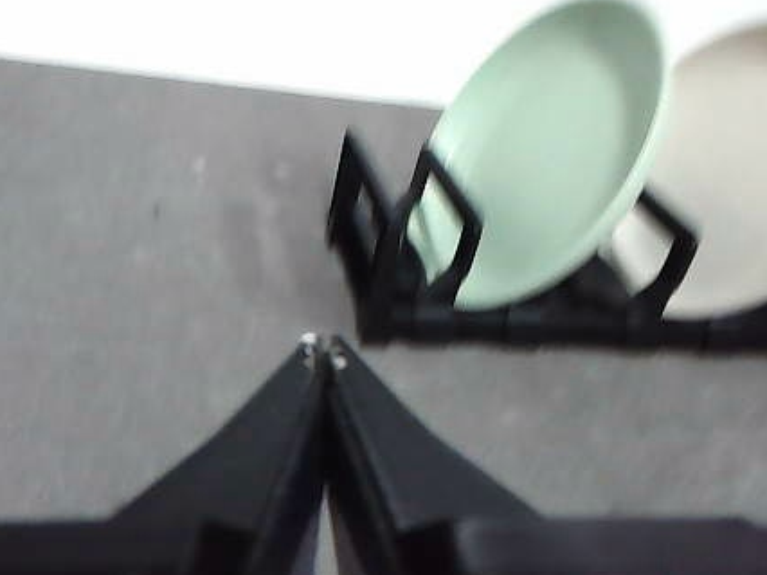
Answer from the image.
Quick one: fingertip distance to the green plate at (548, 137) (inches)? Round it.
Around 16 in.

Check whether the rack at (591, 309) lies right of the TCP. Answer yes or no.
Yes.

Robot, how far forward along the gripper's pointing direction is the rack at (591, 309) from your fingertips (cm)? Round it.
Around 32 cm.

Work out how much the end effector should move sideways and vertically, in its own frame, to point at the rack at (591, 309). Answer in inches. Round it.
Right: 6 in, down: 6 in.

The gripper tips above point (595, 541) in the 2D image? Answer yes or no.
Yes.

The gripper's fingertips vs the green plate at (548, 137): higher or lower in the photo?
Lower.

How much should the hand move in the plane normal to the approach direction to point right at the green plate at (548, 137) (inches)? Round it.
Right: 5 in, down: 3 in.

